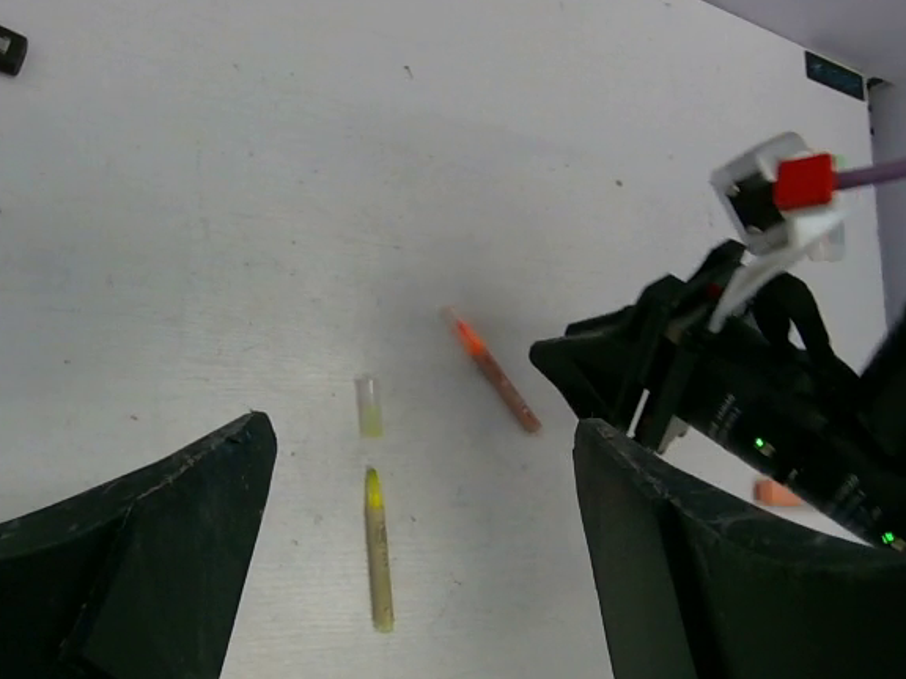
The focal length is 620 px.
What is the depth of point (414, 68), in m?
0.463
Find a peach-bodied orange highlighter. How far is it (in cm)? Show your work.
Location: (471, 340)
Opposite edges: (447, 307), (534, 430)
Apparent size = √((534 − 447)² + (430 − 307)²) = 151 px
Actual size ≈ 11.3 cm
Distance = focal length × actual size / apparent size = 620 × 11.3 / 151 = 46.4 cm
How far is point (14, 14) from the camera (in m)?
0.351
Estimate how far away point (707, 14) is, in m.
0.619
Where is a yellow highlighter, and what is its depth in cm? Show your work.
Location: (383, 613)
Opposite edges: (370, 467), (384, 630)
Apparent size = √((384 − 370)² + (630 − 467)²) = 164 px
Actual size ≈ 10.7 cm
Distance = focal length × actual size / apparent size = 620 × 10.7 / 164 = 40.5 cm
